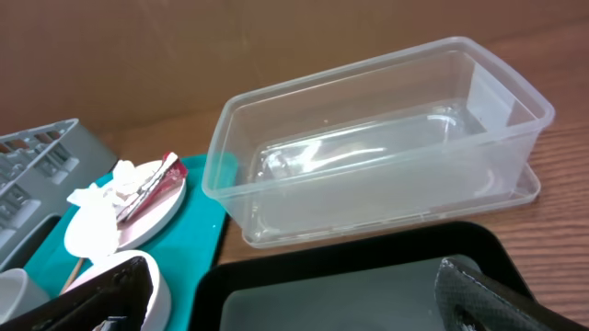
Question: whats the distance to the small white dish at <23, 295> from the gripper fingers
1) 112.4 cm
2) 38.9 cm
3) 66.1 cm
4) 191.1 cm
Answer: 2) 38.9 cm

Question: Is the gap between the fingertips and the teal tray at <182, 246> smaller than 78 cm?
1) No
2) Yes
Answer: 2) Yes

